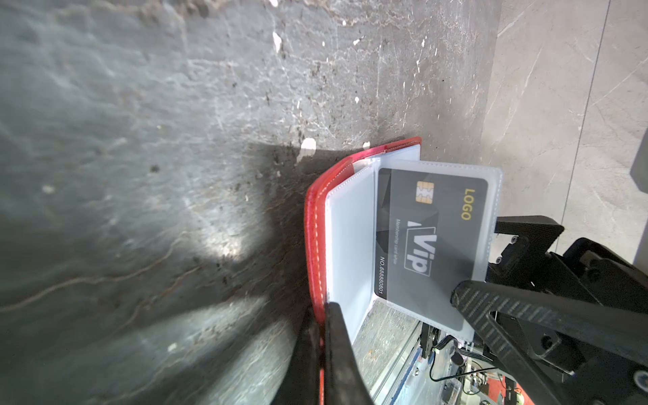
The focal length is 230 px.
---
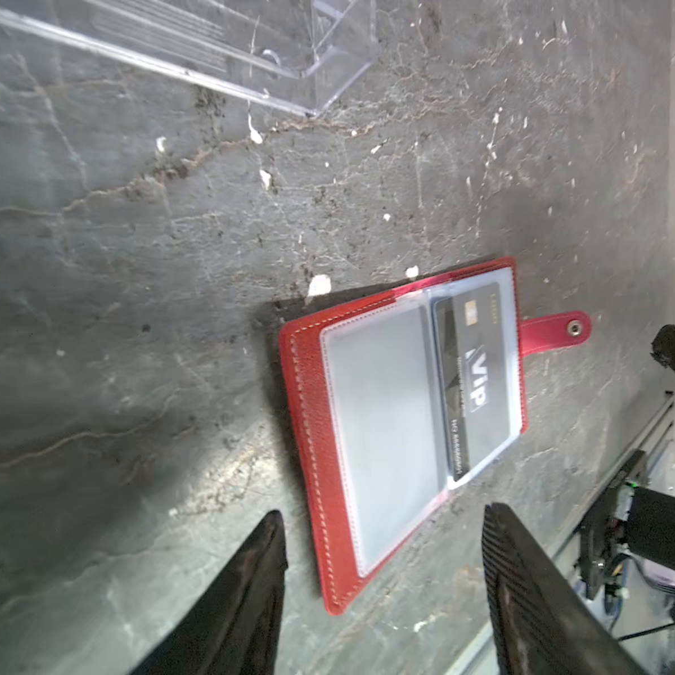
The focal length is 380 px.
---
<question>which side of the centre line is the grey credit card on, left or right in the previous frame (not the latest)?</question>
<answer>right</answer>
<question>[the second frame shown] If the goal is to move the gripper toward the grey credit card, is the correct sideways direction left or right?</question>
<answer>right</answer>
